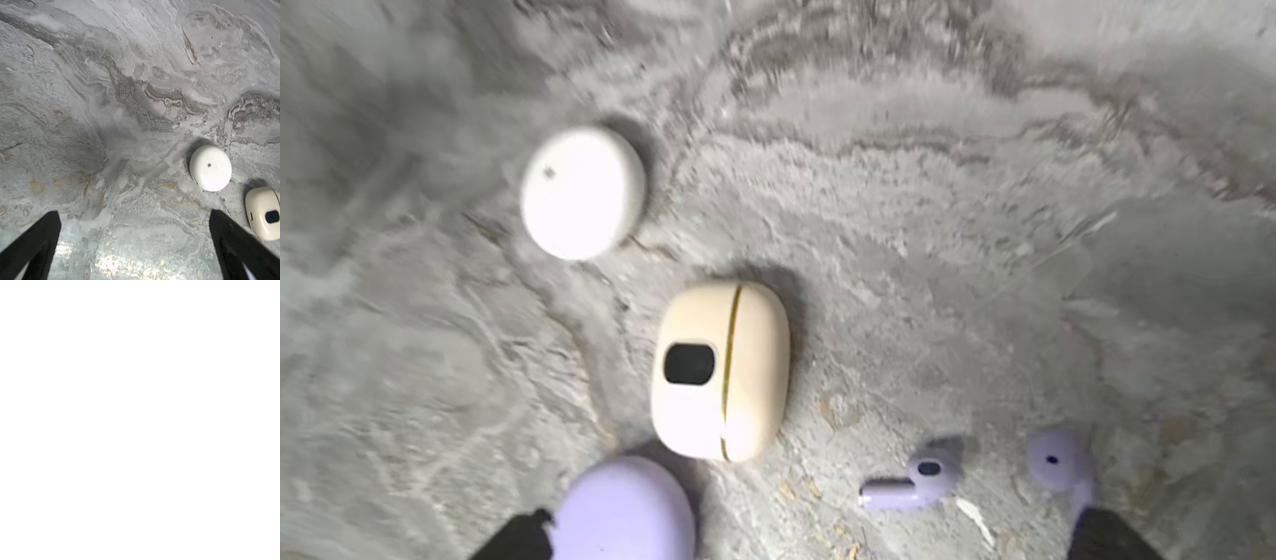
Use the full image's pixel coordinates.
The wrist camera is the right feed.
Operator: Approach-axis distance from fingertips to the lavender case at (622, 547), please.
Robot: 70 millimetres
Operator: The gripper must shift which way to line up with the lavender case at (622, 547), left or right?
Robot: Left
